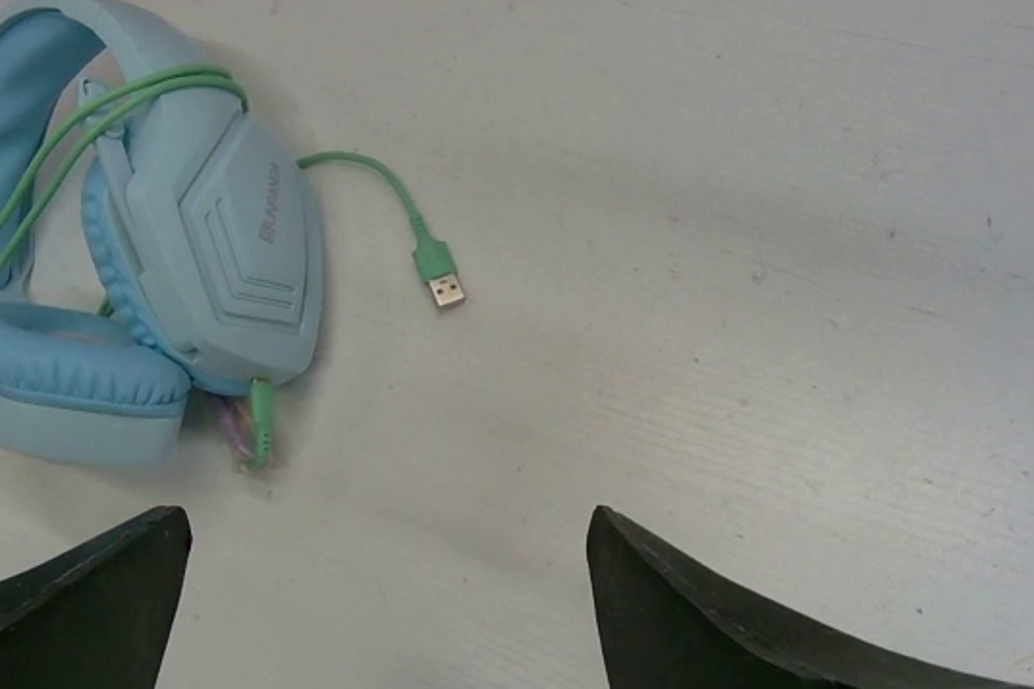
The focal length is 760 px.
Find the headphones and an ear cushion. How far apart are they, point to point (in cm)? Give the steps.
Headphones: pixel (199, 211), depth ≈ 27.0 cm
Ear cushion: pixel (41, 356), depth ≈ 25.7 cm
Offset across the image ≈ 7.4 cm
Depth offset = 27.0 - 25.7 = 1.3 cm
Distance = sqrt(offset across the image^2 + depth offset^2) = sqrt(7.4^2 + 1.3^2) = 7.5 cm
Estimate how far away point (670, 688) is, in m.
0.106
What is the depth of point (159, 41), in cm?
28.4
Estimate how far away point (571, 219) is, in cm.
30.9
